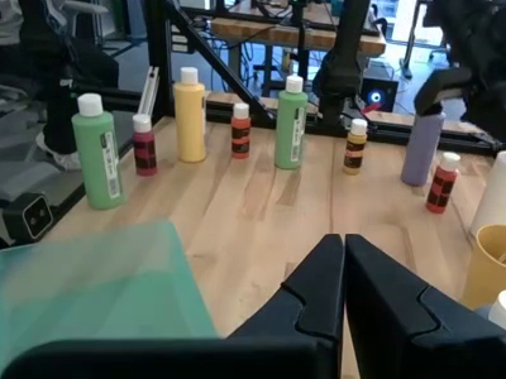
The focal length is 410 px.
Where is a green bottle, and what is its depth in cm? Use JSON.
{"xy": [94, 129], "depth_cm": 53.5}
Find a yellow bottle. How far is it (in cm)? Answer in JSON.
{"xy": [190, 91], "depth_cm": 66.5}
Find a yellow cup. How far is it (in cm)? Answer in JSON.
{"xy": [493, 277], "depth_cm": 43.3}
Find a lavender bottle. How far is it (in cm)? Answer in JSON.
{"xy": [418, 145], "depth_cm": 71.1}
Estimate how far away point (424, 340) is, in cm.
5.6
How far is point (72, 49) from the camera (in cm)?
82.0
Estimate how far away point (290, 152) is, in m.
0.733
